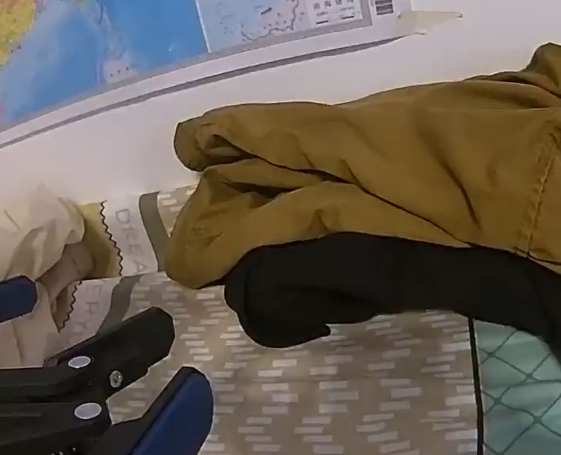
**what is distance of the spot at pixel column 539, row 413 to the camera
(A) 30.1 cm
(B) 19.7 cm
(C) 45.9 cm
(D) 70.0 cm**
(B)

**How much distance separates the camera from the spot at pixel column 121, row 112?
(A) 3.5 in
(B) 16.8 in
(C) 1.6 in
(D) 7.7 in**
(B)

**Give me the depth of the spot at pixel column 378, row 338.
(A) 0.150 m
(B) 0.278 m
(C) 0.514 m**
(B)

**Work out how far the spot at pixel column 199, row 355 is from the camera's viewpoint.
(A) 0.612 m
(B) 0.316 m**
(B)

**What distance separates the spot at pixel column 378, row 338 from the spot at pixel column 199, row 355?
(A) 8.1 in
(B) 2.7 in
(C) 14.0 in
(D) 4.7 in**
(D)

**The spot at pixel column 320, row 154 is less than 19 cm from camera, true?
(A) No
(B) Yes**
(A)

